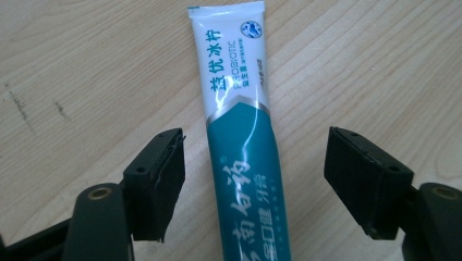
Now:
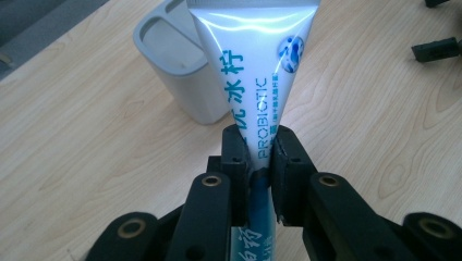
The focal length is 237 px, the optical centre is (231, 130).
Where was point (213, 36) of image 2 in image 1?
moved
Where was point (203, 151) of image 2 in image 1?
out of view
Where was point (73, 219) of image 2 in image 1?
[16, 41]
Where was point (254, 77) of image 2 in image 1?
moved
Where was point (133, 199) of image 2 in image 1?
[117, 20]
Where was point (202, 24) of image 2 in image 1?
moved
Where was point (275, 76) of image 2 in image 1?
moved
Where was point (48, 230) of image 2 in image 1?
out of view
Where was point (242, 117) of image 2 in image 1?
moved
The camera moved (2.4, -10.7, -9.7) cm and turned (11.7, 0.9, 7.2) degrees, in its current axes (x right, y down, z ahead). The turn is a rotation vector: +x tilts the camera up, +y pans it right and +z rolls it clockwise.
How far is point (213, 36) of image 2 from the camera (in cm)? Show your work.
Same point in image 1: it moved, so can't triangulate
Depth by eye ≈ 7.3 cm
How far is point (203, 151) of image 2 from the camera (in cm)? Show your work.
Same point in image 1: out of view, so can't triangulate
Depth by eye ≈ 27.4 cm
